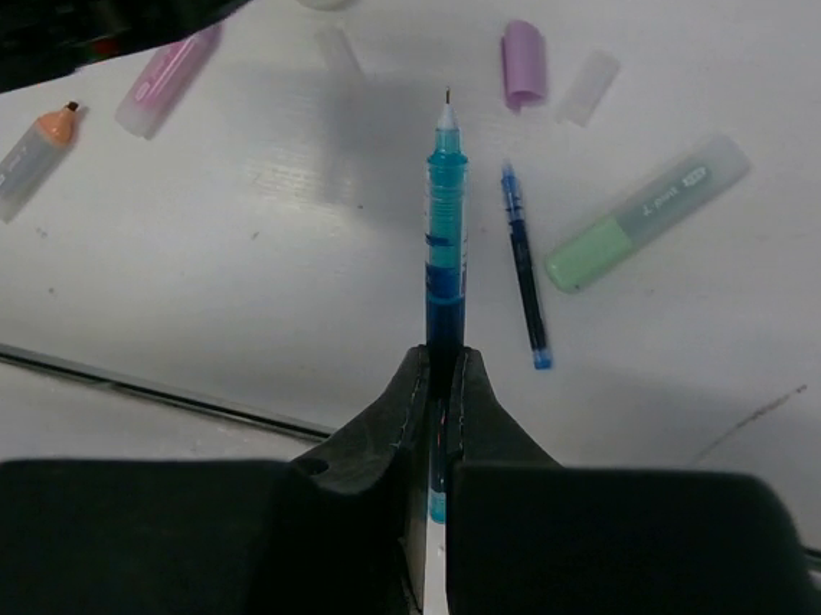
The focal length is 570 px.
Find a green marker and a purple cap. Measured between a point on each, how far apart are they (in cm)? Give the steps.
Green marker: at (706, 172), depth ≈ 29.4 cm
Purple cap: at (523, 43), depth ≈ 30.4 cm
Gap across the image ≈ 11.8 cm
Depth gap = 30.4 - 29.4 = 1.0 cm
Distance = sqrt(gap across the image^2 + depth gap^2) = sqrt(11.8^2 + 1.0^2) = 11.8 cm
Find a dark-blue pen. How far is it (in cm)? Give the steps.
Pixel: (510, 186)
Edge pixels: (505, 163), (544, 368)
Apparent span = sqrt((544 - 505)^2 + (368 - 163)^2) = 209 px
Real span ≈ 11.9 cm
Depth = focal length * real span / apparent span = 570 * 11.9 / 209 = 32.5 cm
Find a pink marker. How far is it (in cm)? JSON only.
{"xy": [159, 87], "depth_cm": 35.3}
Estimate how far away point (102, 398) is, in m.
0.375
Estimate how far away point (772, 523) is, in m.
0.032
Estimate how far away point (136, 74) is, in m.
0.368
